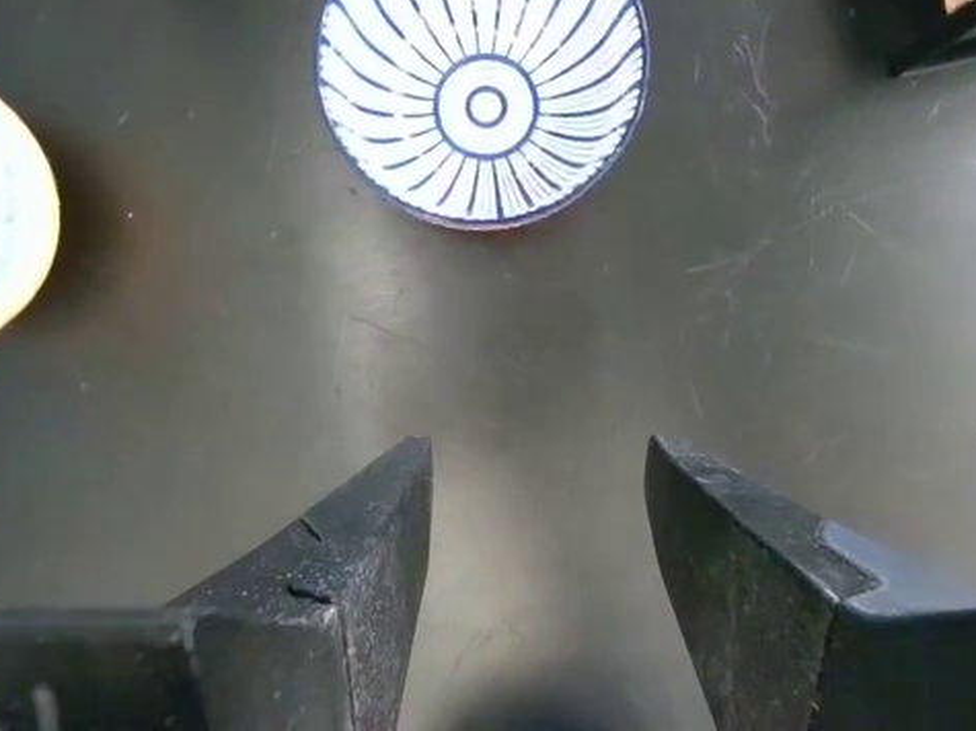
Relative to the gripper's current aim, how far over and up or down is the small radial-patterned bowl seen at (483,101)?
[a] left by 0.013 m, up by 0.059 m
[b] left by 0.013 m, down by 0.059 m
a
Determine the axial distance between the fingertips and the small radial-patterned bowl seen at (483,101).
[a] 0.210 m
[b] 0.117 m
a
